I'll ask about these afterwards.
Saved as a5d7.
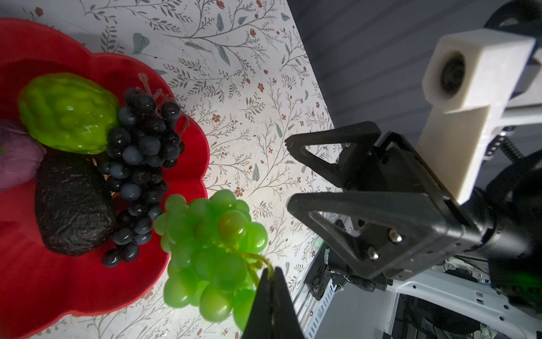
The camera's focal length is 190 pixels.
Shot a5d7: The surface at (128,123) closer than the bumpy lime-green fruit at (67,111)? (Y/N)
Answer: N
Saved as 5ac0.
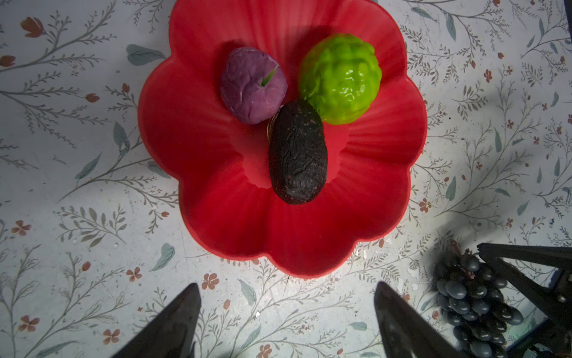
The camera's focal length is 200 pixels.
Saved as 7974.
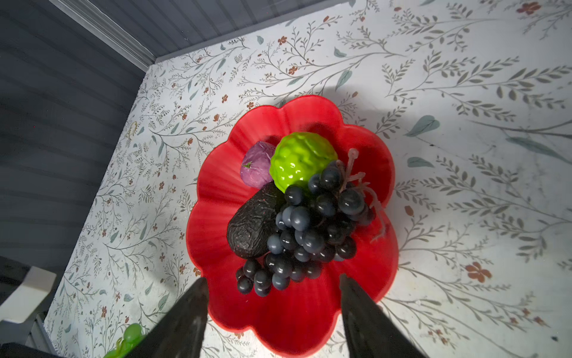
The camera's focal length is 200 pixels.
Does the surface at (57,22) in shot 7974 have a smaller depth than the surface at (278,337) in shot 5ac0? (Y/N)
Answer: N
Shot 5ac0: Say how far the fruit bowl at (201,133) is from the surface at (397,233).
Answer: 25.6 cm
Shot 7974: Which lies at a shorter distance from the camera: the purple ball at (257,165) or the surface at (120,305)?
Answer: The purple ball at (257,165)
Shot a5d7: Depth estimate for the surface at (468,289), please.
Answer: 33.3 cm
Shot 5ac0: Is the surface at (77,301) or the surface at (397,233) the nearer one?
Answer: The surface at (77,301)
